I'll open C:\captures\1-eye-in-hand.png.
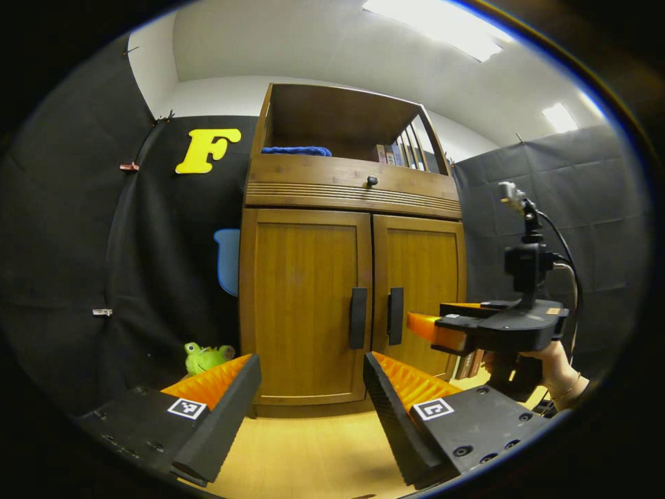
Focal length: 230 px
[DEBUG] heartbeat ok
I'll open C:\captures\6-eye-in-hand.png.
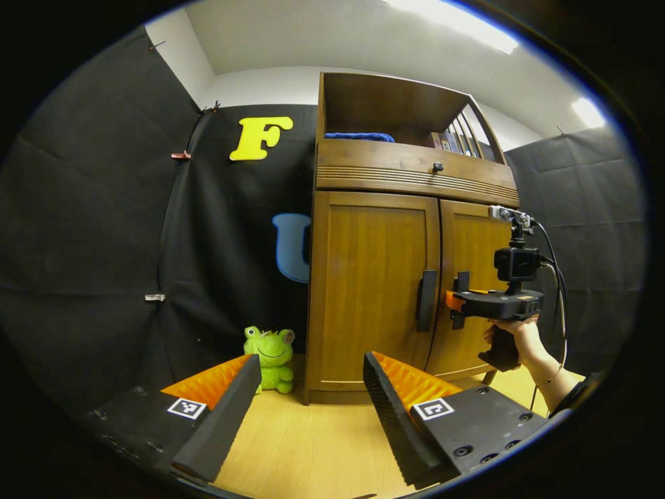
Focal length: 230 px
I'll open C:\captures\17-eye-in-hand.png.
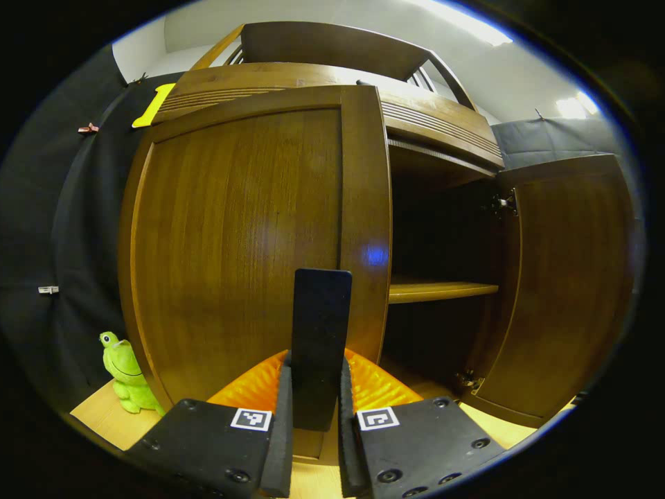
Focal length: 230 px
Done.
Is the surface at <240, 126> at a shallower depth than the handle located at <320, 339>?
no
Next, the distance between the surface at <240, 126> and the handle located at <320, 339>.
Just about 21.4 cm.
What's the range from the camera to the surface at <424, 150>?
I'd estimate 26.0 cm.
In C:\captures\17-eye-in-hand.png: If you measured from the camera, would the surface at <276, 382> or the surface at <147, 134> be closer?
The closer one is the surface at <276, 382>.
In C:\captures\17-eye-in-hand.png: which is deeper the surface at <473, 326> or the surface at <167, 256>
The surface at <473, 326>, it's more distant.
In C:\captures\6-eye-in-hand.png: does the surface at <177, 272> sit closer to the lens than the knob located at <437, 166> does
no
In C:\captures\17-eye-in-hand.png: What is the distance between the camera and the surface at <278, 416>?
Maybe 6.2 cm.
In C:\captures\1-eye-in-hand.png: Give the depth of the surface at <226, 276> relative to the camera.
Approximately 82.8 cm.
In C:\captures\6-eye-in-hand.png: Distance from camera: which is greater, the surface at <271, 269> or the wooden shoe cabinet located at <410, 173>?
That would be the surface at <271, 269>.
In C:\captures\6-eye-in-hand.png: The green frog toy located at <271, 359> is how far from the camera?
50.7 cm.
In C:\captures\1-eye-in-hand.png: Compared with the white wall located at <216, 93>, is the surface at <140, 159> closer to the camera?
yes
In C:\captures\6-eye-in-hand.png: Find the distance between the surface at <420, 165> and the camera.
It's roughly 46.6 cm from the lens.
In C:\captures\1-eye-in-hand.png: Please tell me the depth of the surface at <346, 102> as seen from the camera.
68.4 cm from the camera.
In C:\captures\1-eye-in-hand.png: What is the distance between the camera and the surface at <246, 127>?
About 96.5 cm.
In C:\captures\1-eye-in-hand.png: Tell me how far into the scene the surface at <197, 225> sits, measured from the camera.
The surface at <197, 225> sits about 80.7 cm away.
